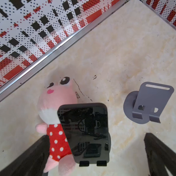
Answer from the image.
Where does the empty grey sheet-metal stand at (148, 103) sit, left or right, with respect to the gripper?
Right.
displacement to the red white-dotted dress at (57, 145), fingertip origin, gripper axes
Left 8.8 cm; down 12.0 cm; forward 7.8 cm.
Within 3 cm, is the end effector aimed at the black glossy-screened smartphone at (86, 133)?
No.
